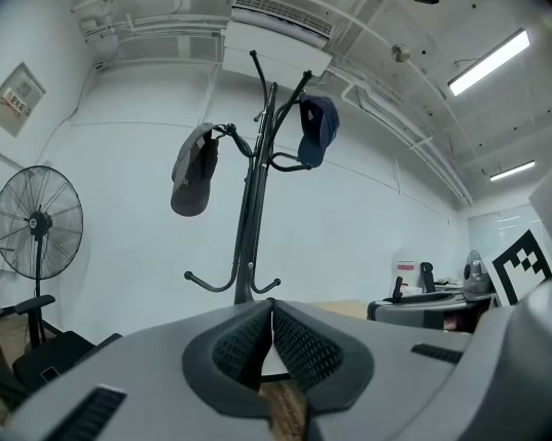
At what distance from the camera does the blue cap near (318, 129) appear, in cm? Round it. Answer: 46 centimetres.
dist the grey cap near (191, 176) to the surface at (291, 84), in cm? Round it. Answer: 199 centimetres.
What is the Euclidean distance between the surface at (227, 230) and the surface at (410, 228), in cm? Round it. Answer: 276 centimetres.
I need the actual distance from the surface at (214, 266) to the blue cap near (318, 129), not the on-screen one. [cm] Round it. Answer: 116 centimetres.
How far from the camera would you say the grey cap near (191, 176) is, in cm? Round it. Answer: 46 centimetres.
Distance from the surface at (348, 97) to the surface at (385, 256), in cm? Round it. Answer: 220 centimetres.
